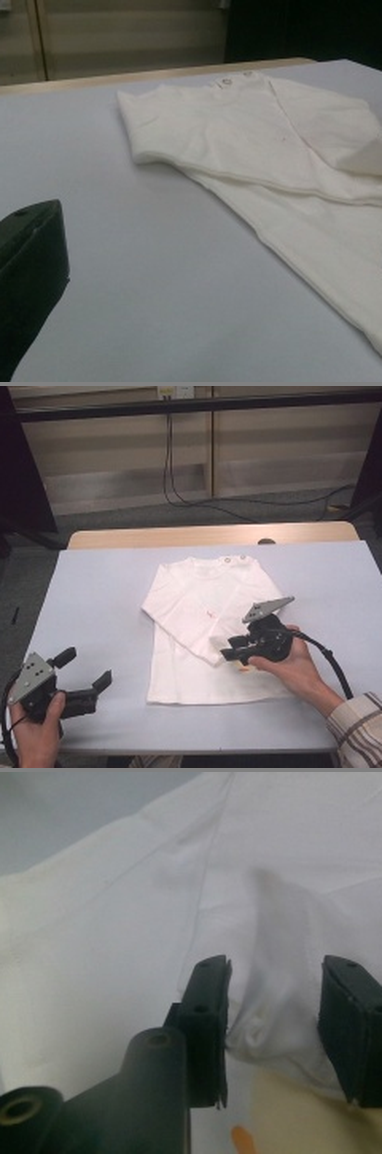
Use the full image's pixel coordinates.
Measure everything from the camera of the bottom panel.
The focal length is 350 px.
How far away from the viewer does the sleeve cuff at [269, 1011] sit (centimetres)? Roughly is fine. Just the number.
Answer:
12
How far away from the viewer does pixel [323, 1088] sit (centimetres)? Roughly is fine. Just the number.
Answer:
11
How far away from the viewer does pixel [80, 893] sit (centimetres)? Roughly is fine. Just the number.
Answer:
19
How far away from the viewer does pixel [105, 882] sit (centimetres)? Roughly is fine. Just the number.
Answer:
18
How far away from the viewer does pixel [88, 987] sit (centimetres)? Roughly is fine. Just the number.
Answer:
16
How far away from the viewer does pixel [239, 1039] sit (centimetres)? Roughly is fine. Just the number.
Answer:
12
